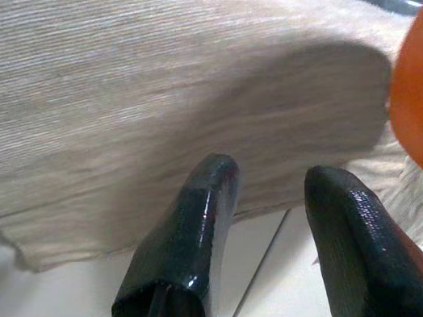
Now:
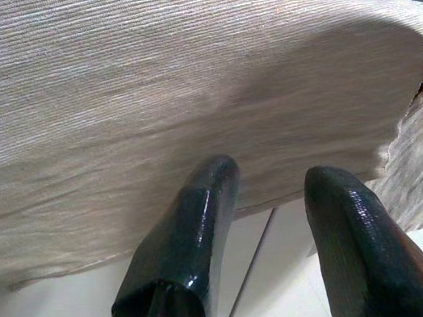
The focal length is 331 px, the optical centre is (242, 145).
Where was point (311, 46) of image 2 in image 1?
[337, 64]
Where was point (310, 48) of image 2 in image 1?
[337, 66]
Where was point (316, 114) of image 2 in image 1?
[336, 126]
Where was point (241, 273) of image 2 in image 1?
[249, 272]
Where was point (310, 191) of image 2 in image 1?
on the gripper
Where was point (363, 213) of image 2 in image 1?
on the gripper
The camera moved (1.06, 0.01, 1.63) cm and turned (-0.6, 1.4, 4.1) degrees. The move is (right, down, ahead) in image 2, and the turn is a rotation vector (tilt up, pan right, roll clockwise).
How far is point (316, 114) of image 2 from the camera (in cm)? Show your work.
Same point in image 1: (336, 126)
Lens distortion: small
With the camera's turn undone = (336, 126) rotated by (0.6, -1.4, -4.1) degrees = (326, 116)
Shift in x = 326 - 316 = 10 px
Pixels from centre = 326 - 242 = 84 px
Depth = (focal length × move right - pixels from centre × move ahead) / shift = (331 × 1.06 - 84 × 1.63) / 10 = (350.86 - 136.92) / 10 = 213.94 / 10 = 21.4 cm
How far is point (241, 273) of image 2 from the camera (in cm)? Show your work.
Same point in image 1: (249, 272)
Lens distortion: small
With the camera's turn undone = (249, 272) rotated by (0.6, -1.4, -4.1) degrees = (250, 267)
Shift in x = 250 - 241 = 9 px, too small to triangulate
Estimated depth ≈ 38.3 cm
